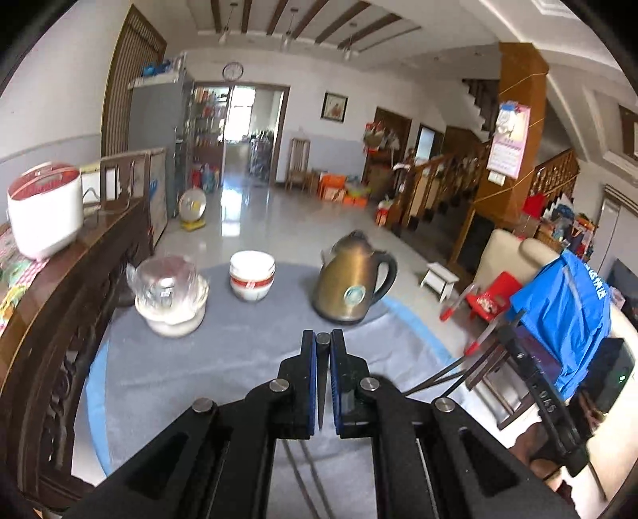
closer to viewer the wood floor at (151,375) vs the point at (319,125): not found
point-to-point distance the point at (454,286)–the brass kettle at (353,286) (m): 2.04
